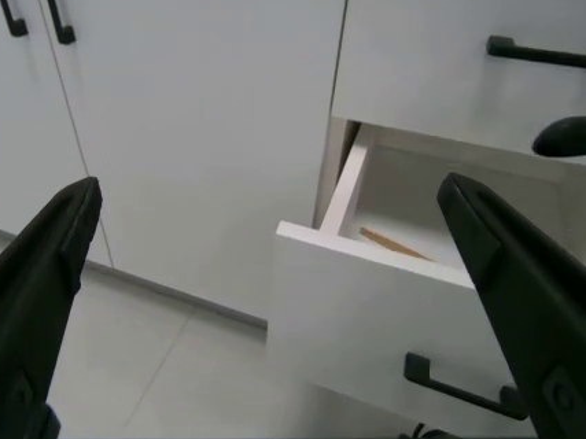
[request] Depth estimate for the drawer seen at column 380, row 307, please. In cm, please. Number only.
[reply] 40.3
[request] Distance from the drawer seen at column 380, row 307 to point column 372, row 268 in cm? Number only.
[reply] 4.8
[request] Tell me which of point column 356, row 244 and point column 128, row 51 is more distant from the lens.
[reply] point column 128, row 51
